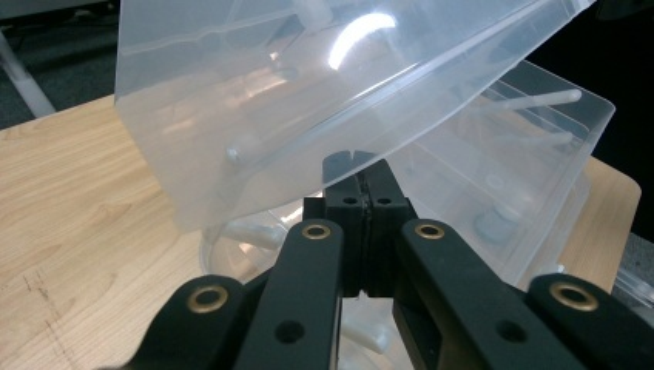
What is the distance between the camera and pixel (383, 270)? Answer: 90 millimetres
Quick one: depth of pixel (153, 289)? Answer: 290 millimetres
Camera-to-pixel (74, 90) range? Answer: 1391 millimetres
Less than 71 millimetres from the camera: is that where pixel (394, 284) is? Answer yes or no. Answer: No
